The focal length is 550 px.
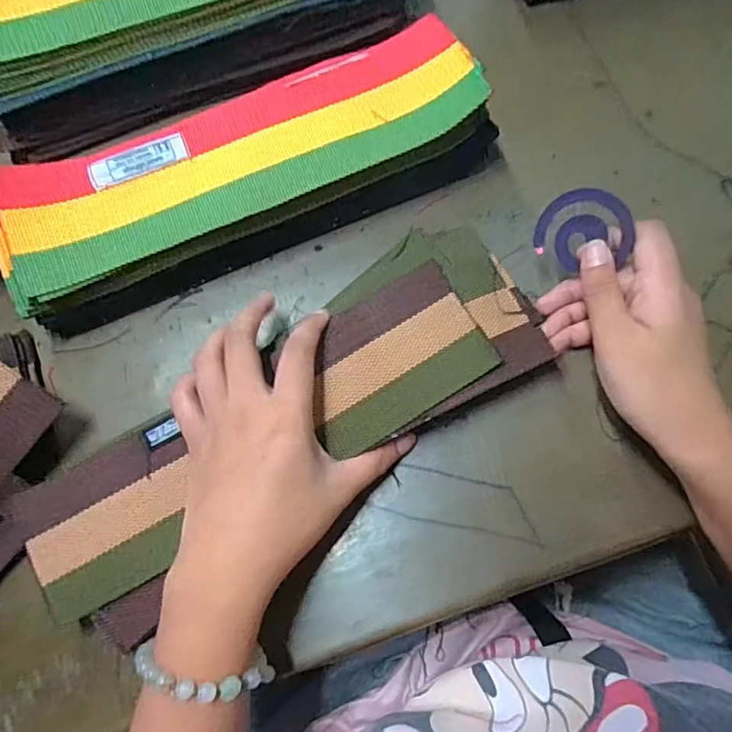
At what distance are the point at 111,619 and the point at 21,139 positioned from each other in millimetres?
321

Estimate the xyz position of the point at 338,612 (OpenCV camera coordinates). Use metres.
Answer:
(-0.015, 0.141, 0.307)

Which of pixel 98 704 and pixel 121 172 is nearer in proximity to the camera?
pixel 98 704

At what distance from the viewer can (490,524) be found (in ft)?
1.036

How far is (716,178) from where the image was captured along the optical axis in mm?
371

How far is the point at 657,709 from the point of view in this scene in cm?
21.2

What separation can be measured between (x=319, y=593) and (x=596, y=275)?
0.236 m

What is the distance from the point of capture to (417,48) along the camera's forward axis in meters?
0.356

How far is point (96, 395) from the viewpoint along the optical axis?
350 mm

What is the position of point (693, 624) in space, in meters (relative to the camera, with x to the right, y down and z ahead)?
(0.254, 0.201, 0.413)

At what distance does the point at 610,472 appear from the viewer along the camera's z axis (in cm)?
31.9

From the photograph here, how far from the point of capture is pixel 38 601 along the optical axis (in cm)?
31.1

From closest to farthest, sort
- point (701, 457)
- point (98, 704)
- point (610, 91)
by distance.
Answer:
point (701, 457) → point (98, 704) → point (610, 91)

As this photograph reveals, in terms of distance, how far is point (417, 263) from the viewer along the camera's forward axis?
0.339 metres

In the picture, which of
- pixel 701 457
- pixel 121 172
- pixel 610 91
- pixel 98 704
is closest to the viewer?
pixel 701 457

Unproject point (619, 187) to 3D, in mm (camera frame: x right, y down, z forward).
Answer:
(169, -119, 371)

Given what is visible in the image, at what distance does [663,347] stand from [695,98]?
0.229 meters

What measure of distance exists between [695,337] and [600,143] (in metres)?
0.180

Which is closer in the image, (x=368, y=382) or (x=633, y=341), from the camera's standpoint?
(x=633, y=341)

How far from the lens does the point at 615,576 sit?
0.432 metres

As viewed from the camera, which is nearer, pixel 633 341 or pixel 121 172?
pixel 633 341

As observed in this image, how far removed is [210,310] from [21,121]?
0.600 ft

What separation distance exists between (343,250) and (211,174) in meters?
0.093
